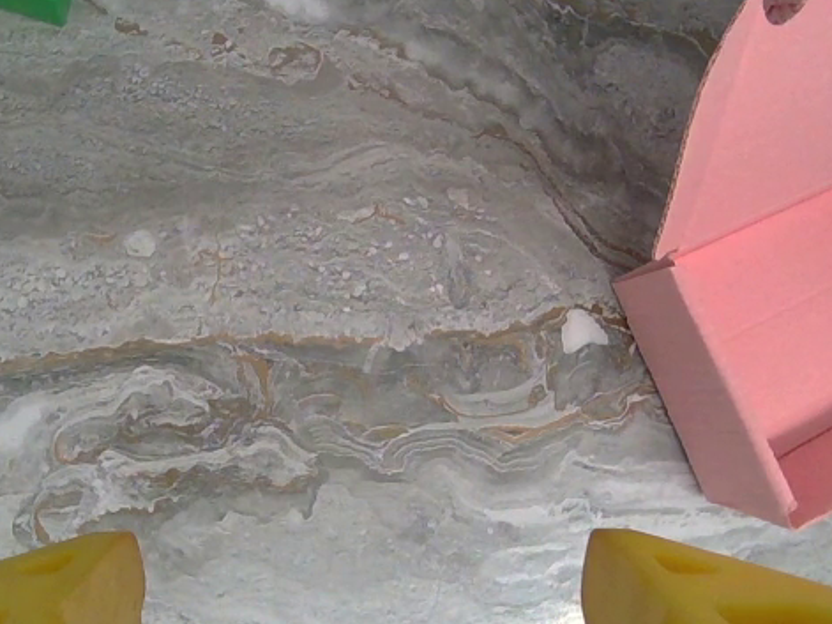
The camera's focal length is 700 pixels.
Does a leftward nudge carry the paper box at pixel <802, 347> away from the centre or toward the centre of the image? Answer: toward the centre
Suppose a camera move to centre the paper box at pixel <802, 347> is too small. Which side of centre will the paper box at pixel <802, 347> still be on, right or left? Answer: right
